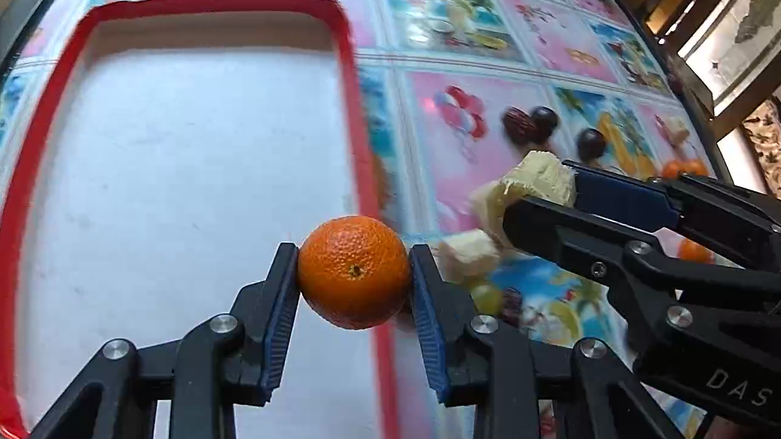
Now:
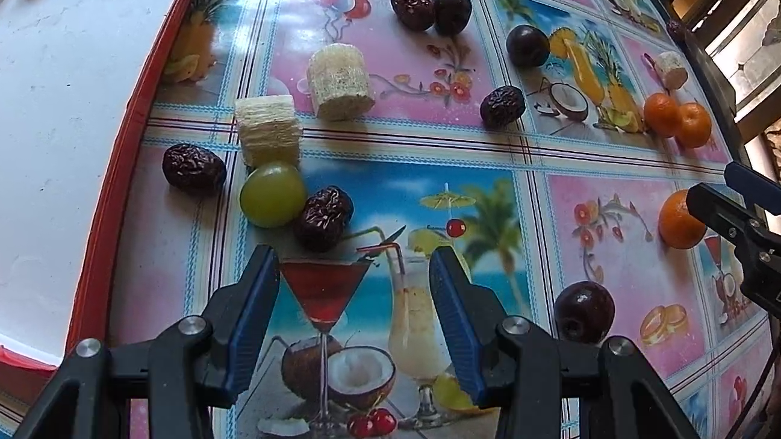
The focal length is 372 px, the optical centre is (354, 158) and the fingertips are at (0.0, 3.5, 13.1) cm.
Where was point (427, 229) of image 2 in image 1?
[556, 299]
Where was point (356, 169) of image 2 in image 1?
[511, 268]
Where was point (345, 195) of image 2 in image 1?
[517, 291]
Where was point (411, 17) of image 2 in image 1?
[521, 136]
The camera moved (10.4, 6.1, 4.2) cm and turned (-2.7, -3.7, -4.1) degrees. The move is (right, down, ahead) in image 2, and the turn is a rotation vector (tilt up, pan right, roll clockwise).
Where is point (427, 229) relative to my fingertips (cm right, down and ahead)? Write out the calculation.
Match in image 1: (556, 299)
Lens distortion: too large to triangulate
Depth ~ 15.2 cm
Right of the camera ~ 3.1 cm
Down from the camera ~ 3.0 cm
From the fingertips = (right, down, depth) - fingertips = (3.1, 3.0, 15.2) - (0.0, 3.5, 13.1) = (3.1, -0.5, 2.1) cm
Would the fingertips close on that exact spot? no
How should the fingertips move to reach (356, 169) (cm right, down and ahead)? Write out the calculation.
Match in image 1: (511, 268)
Lens distortion: too large to triangulate
Depth ~ 15.9 cm
Right of the camera = (x - centre x) * depth / focal length = (356 - 354) * 15.9 / 372 = 0.1 cm
Down from the camera = (y - centre y) * depth / focal length = (169 - 158) * 15.9 / 372 = 0.5 cm
From the fingertips = (right, down, depth) - fingertips = (0.1, 0.5, 15.9) - (0.0, 3.5, 13.1) = (0.1, -3.0, 2.8) cm
Would the fingertips close on that exact spot? no
